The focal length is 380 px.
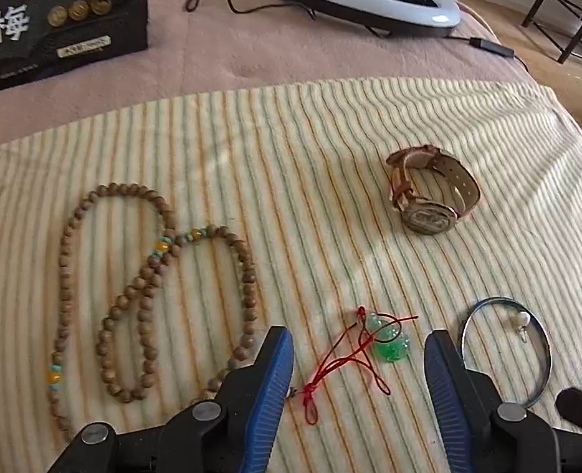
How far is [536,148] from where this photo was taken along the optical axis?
295mm

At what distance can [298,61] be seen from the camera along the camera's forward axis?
30.8 centimetres

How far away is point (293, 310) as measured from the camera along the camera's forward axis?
0.610 feet

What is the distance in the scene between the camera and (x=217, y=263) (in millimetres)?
194

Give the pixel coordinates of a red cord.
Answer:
(338,362)

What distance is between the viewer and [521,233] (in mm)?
236

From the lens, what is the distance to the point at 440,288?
205 millimetres

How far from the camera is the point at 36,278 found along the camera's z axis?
172 mm

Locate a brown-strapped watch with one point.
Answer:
(431, 191)

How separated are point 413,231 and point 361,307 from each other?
6.7 cm

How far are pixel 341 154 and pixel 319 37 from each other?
16.8cm

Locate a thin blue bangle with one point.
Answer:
[539, 339]

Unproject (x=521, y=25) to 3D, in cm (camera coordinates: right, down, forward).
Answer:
(109.3, -107.5, 144.4)

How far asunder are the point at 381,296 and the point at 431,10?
334 mm

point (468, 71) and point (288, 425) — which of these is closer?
point (288, 425)

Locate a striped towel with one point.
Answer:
(291,147)

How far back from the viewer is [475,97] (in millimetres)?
318

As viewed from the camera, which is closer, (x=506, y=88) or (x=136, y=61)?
(x=136, y=61)

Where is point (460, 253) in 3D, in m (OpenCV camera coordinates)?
(0.104, 0.010, 0.221)

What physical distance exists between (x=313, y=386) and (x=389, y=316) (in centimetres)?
5.5

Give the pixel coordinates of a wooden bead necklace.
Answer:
(63, 247)

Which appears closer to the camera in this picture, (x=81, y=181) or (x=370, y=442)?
(x=370, y=442)

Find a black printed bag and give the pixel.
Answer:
(37, 4)
